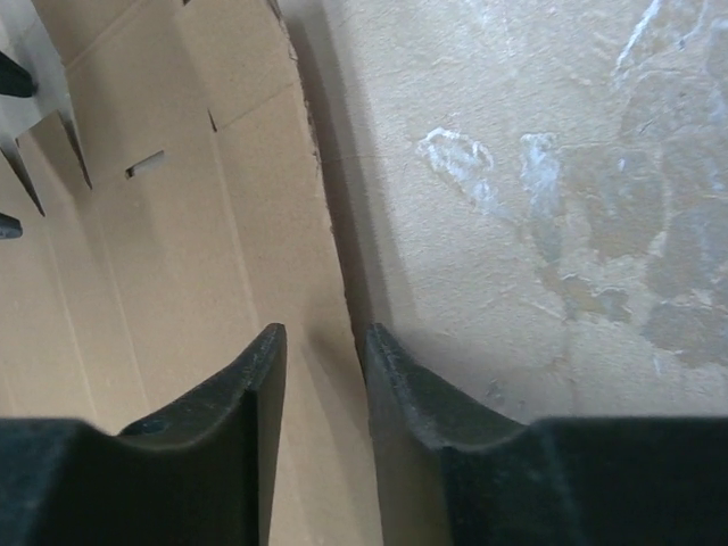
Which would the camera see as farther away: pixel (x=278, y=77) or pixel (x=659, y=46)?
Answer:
pixel (x=278, y=77)
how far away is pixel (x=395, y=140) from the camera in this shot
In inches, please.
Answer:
5.8 in
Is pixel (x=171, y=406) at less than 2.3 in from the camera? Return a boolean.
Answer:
false
